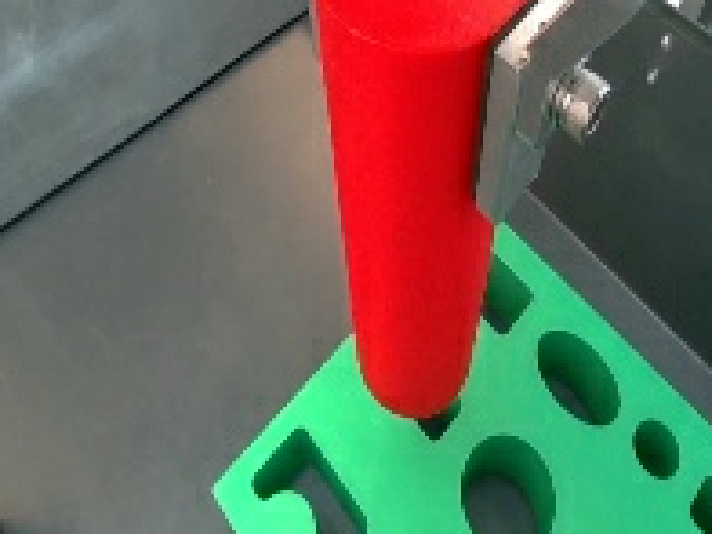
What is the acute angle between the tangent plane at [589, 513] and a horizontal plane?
0 degrees

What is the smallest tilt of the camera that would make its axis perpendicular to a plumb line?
58 degrees

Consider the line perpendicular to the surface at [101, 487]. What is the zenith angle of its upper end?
0 degrees

